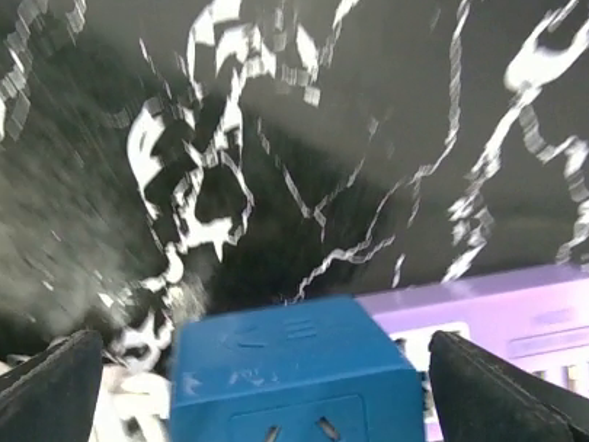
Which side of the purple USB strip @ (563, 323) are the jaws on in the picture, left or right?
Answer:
left
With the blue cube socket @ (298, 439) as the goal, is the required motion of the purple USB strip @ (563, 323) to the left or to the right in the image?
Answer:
left
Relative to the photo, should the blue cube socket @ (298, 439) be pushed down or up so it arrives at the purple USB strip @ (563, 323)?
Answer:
up
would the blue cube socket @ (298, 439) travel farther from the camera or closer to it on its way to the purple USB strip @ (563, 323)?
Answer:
farther
